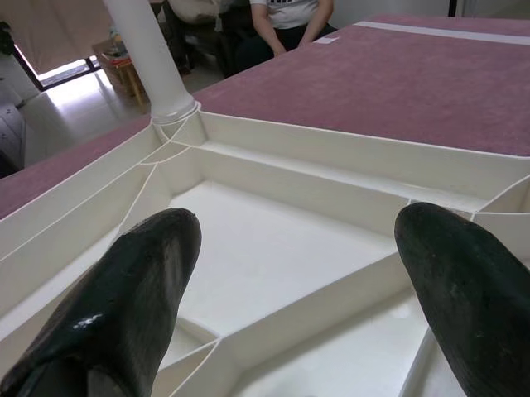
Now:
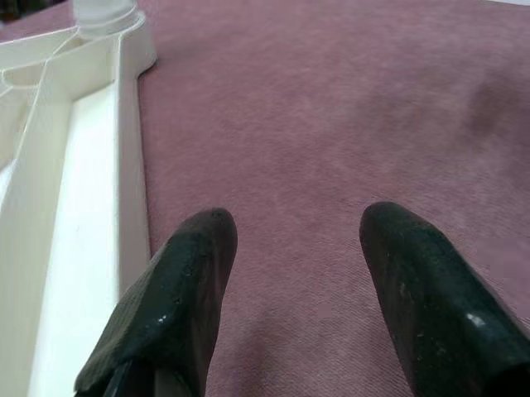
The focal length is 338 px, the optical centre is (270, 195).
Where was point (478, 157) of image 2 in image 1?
out of view
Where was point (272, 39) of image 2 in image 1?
[441, 110]
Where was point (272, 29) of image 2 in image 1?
[439, 100]
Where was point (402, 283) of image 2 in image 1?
on the gripper
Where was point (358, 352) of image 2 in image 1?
out of view
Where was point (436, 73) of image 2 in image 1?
out of view
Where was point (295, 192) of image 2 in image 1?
hidden
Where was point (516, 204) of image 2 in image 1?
out of view
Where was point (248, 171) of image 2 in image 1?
hidden
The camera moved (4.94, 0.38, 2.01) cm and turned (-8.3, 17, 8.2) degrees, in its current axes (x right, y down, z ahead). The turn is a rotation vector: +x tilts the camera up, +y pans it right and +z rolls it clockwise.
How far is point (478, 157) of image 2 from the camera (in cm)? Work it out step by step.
Match in image 1: out of view, so can't triangulate
Estimated depth ~ 20.5 cm
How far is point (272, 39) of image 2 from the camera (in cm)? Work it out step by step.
Match in image 1: (441, 110)
Lens distortion: small
Corrected for the turn = (441, 110) rotated by (8.3, -17, -8.2) degrees = (318, 50)
Shift in x = 318 - 272 = 46 px
Pixels from centre = 318 - 270 = 48 px
Depth = (focal length * move right - pixels from centre * move ahead) / shift = (338 * 4.94 - 48 * 2.01) / 46 = (1669.72 - 96.48) / 46 = 1573.24 / 46 = 34.2 cm
